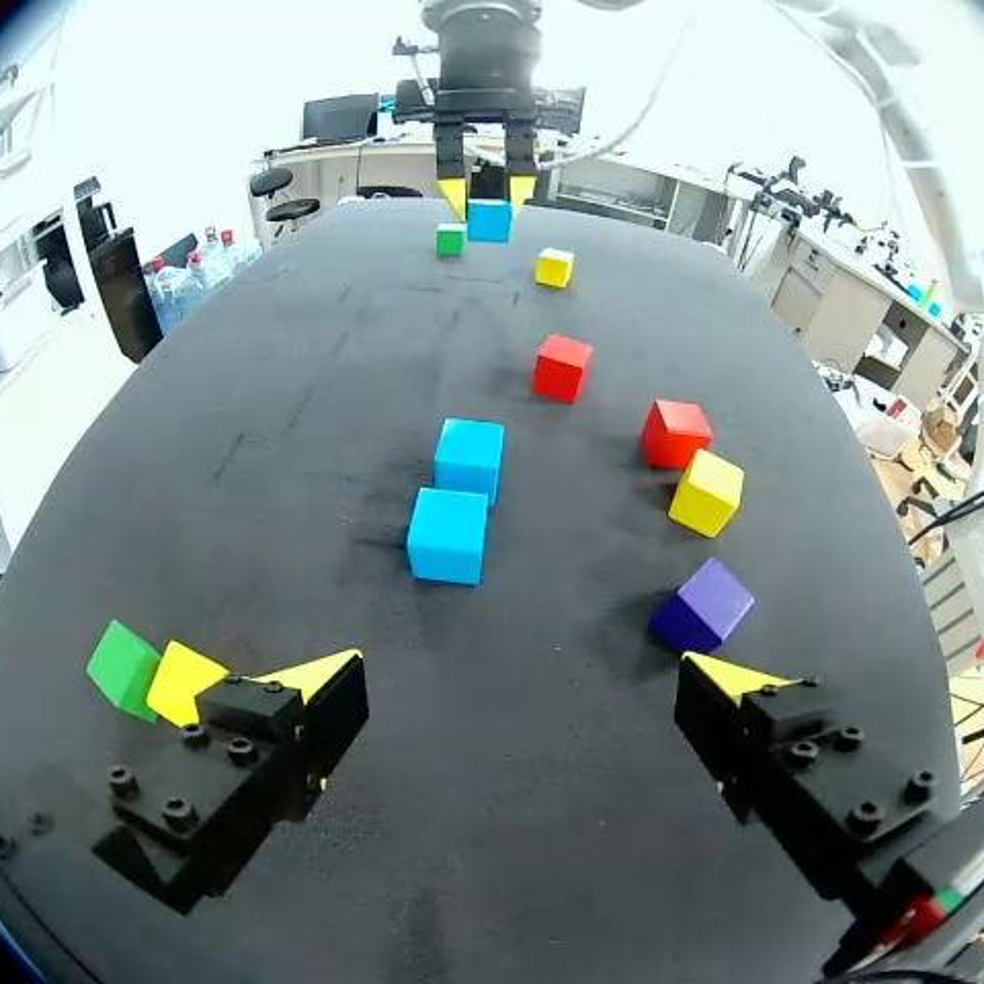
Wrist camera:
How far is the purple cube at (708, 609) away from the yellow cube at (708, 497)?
6.7cm.
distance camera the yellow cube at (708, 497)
20.7cm.
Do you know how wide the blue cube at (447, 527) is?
3.1cm.
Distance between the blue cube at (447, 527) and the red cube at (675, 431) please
13.9cm.
